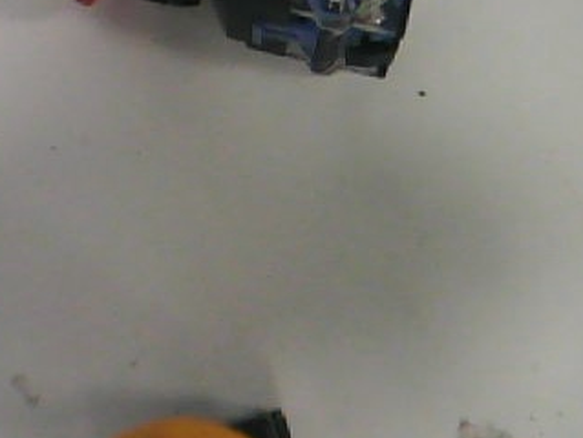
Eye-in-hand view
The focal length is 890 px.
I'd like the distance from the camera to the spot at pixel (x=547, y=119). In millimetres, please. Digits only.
211
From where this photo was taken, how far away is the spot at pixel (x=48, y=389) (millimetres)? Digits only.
200
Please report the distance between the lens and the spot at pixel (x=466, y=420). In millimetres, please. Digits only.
199
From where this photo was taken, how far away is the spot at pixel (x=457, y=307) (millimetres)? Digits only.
203
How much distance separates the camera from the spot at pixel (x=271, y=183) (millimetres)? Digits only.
207
